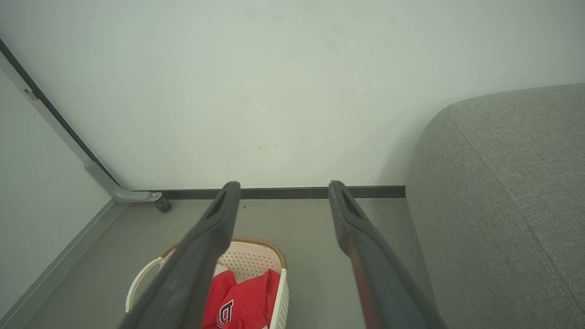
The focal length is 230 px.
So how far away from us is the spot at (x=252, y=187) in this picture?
That's 733 mm.
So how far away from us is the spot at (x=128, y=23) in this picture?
That's 456 mm.
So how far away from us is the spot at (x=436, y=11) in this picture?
That's 357 mm.
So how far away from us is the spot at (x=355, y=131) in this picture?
That's 536 mm.
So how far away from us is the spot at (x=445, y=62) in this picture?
That's 403 mm.
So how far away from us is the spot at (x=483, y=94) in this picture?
That's 425 mm.
